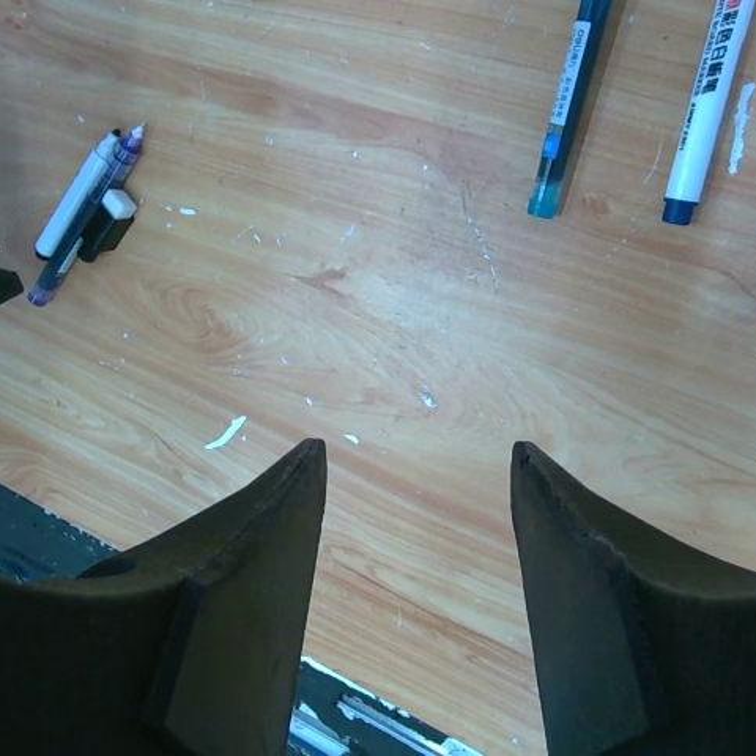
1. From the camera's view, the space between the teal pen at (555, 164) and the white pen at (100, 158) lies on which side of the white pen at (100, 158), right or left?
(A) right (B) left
(A)
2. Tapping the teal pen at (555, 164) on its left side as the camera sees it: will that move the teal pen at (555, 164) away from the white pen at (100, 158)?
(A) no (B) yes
(B)
